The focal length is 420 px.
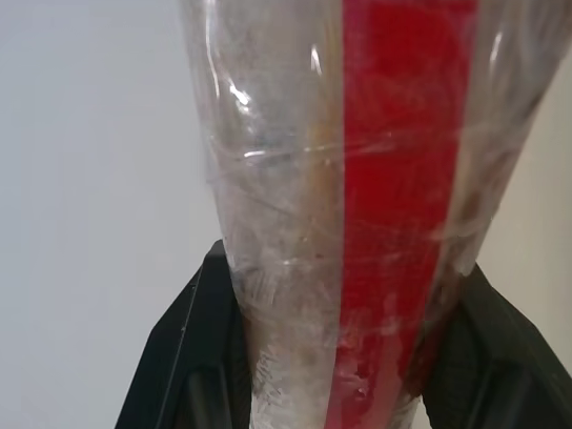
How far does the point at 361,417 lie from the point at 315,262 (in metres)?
0.034

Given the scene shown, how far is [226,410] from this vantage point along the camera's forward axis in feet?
0.207

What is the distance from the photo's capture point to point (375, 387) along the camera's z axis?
69mm

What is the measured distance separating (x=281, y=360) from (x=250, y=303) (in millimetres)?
11

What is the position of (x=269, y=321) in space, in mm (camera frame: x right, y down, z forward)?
(-3, 17, 66)

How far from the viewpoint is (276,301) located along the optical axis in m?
0.064

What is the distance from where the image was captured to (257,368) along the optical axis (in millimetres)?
73

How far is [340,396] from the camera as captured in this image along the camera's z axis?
0.232 ft

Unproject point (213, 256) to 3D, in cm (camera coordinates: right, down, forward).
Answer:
(-1.3, 0.7, 7.4)

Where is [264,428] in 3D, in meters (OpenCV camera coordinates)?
(-0.004, 0.042, 0.082)

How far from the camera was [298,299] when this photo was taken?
6.3 cm

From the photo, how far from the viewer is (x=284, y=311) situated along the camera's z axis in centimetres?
6.4

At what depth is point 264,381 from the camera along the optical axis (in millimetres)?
74

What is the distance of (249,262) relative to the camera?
6.5 centimetres

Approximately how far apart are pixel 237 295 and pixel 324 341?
1.6 cm

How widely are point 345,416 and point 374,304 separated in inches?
1.04

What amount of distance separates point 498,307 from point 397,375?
0.77 inches

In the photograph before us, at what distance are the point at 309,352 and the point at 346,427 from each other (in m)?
0.020
